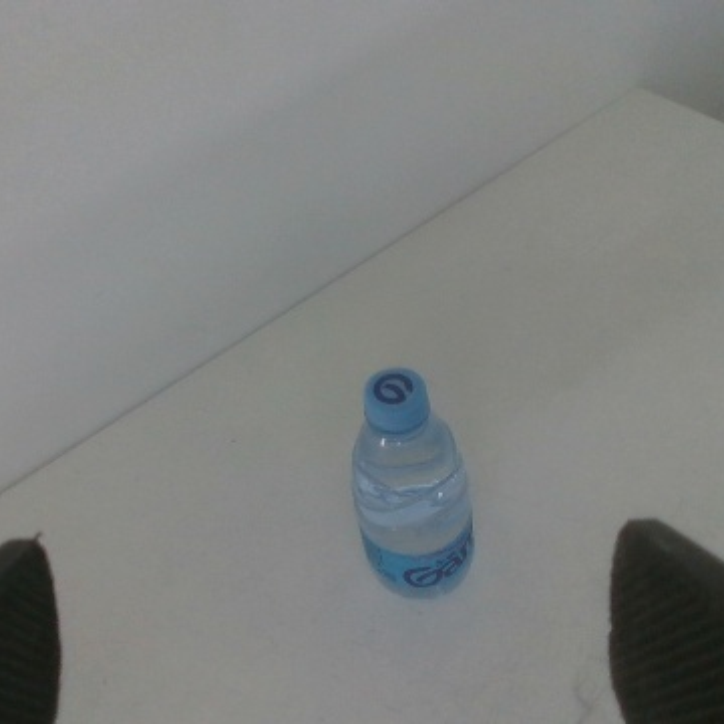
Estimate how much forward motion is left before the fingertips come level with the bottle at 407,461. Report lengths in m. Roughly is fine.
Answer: 0.31 m
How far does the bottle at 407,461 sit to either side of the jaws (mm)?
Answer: 48 mm right
